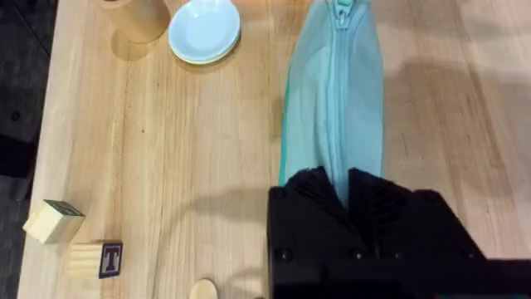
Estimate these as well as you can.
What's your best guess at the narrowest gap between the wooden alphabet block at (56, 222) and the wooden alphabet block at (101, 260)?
24 mm.
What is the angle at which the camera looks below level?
72°.
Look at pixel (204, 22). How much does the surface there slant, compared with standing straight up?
88°.
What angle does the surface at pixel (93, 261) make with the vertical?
87°.
